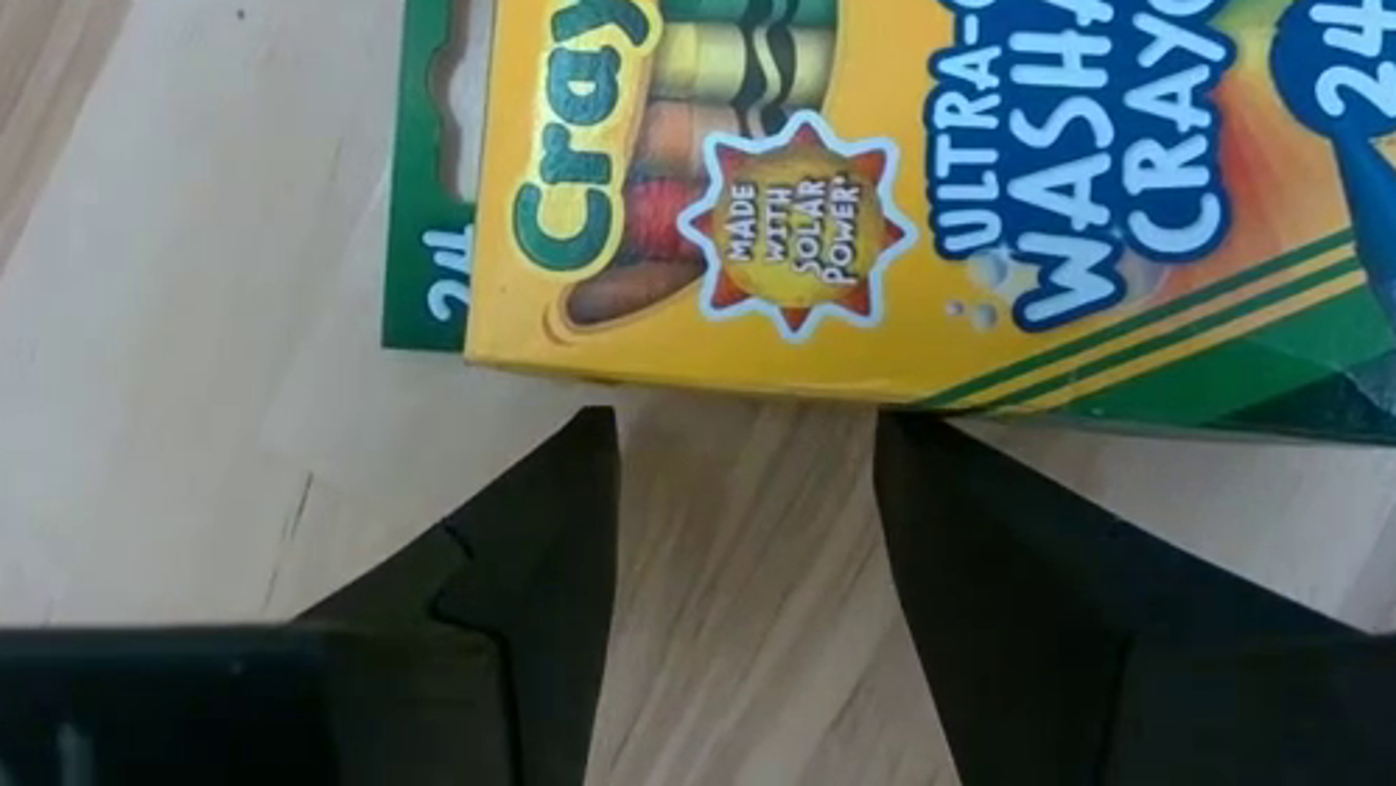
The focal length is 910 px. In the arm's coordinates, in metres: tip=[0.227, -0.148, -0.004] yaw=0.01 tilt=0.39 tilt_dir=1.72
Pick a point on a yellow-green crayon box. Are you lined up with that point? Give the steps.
Yellow-green crayon box: at (986, 96)
Spot straight below the gripper: (744, 435)
Gap right in the image: about 0.020 m
Gap up in the image: about 0.036 m
Image right, in the arm's axes = (cos(yaw), sin(yaw)) = (cos(0.01), sin(0.01)) = (1.000, 0.010)
Image up, in the arm's axes = (-sin(yaw), cos(yaw)) = (-0.010, 1.000)
Move = gap right * image right + gap up * image up = 0.020 * (1.000, 0.010) + 0.036 * (-0.010, 1.000) = (0.020, 0.036) m
Target = tip + move = (0.227, -0.148) + (0.020, 0.036) = (0.247, -0.112) m
Distance to move = sqrt(0.020^2 + 0.036^2) = 0.041 m
Lined up (within 0.02 m)? 0.041 >= 0.02, so no
